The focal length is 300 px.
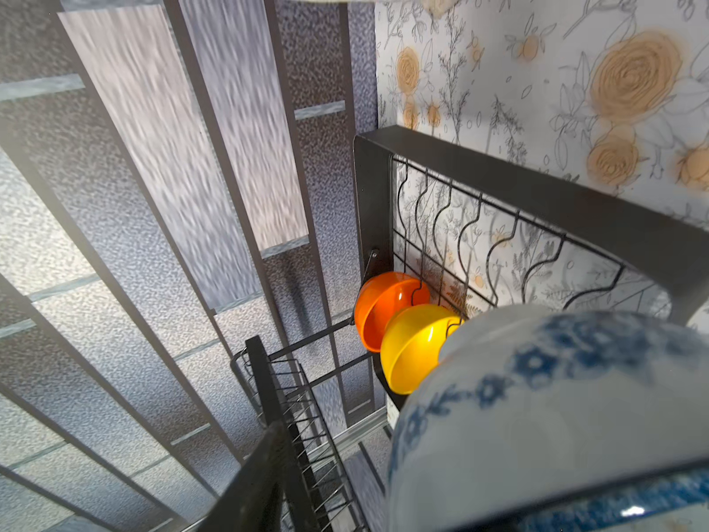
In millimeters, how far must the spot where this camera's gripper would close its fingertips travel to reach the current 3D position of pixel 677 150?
212

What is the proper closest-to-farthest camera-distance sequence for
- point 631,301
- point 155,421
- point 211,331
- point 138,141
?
point 631,301, point 138,141, point 211,331, point 155,421

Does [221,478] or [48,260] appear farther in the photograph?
[221,478]

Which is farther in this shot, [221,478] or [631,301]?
[221,478]

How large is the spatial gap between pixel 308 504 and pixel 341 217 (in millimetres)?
447

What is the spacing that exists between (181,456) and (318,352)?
1.092 ft

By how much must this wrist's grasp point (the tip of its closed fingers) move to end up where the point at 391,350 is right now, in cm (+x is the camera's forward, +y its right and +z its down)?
(23.1, 4.2, 3.5)

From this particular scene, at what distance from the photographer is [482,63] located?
240 mm

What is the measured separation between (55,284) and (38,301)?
28 millimetres

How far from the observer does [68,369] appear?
0.405 meters

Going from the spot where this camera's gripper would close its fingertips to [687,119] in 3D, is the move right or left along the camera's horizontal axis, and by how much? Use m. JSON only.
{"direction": "right", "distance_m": 0.168}

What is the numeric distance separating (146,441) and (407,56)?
2.284 ft

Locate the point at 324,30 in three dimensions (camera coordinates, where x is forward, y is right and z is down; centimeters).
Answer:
(35.7, -3.6, -26.2)

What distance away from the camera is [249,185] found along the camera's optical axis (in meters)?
0.406

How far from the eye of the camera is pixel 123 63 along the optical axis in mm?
296

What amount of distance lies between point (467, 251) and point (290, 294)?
1.035 feet

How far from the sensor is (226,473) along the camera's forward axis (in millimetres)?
688

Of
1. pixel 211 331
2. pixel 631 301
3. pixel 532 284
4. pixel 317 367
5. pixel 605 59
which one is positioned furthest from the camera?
pixel 317 367

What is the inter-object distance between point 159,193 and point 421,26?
335 millimetres

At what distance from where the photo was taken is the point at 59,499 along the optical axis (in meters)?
0.500

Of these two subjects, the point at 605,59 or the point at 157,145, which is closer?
the point at 605,59

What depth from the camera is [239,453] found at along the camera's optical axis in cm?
67.5

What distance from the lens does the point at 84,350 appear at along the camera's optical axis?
405 millimetres

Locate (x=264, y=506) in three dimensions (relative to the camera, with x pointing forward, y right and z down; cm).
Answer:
(7.1, -2.1, 5.4)

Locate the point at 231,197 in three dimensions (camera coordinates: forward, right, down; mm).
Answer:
(402, -167, -86)

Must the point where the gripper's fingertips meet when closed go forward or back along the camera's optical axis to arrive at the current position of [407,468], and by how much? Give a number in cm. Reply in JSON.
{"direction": "back", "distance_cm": 1.8}

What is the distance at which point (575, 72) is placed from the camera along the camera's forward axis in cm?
18.7
